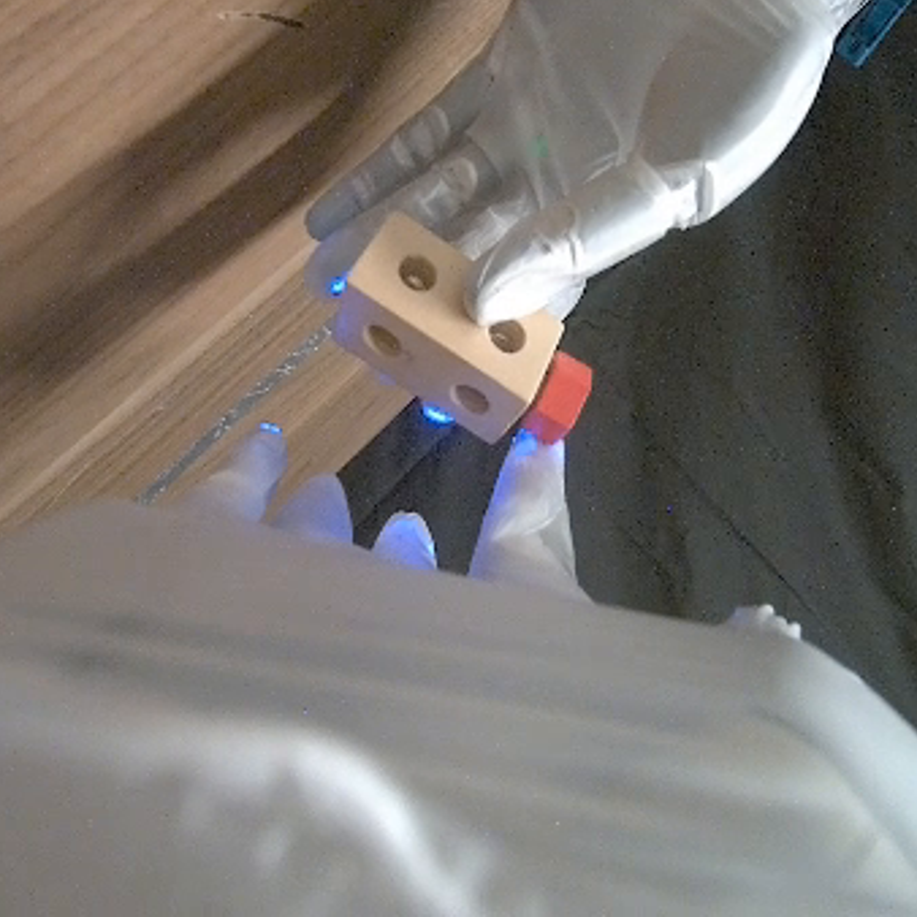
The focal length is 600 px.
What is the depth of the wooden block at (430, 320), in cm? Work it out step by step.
Physical size: about 5.6 cm
Edges: (352, 266), (536, 395)
Size in the image = sqrt((536 - 352)^2 + (395 - 266)^2) = 225 px
Depth = focal length * physical size / size in the image = 600 * 5.6 / 225 = 14.9 cm
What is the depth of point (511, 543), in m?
0.124
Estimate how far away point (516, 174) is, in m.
0.220
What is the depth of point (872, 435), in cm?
69.3
